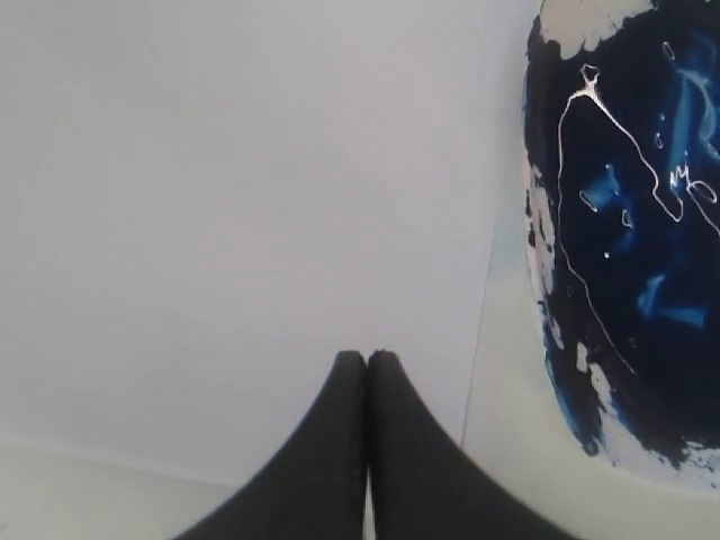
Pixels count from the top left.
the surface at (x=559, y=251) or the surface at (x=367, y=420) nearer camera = The surface at (x=367, y=420).
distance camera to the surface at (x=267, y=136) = 189 mm.
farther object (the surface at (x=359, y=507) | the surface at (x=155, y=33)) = The surface at (x=155, y=33).
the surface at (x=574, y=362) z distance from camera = 187 mm.
